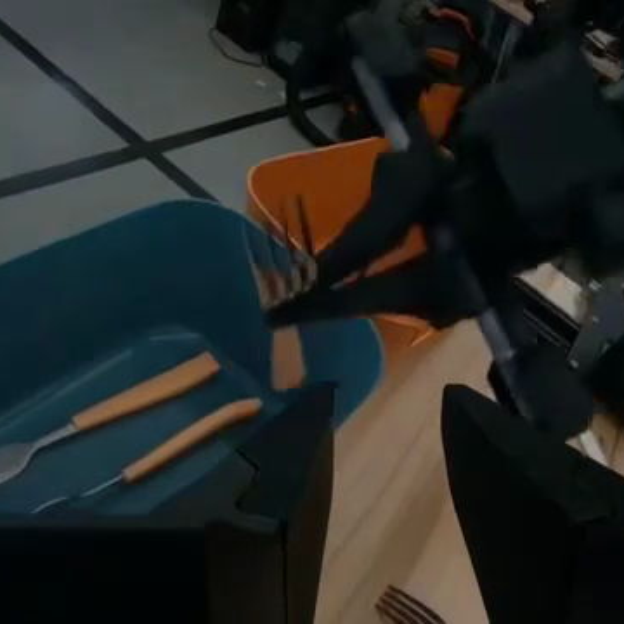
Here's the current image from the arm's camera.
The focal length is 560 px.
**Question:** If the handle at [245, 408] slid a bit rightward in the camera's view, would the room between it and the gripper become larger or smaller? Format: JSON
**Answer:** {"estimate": "smaller"}

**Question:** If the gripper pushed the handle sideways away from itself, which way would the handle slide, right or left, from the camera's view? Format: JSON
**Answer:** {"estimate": "left"}

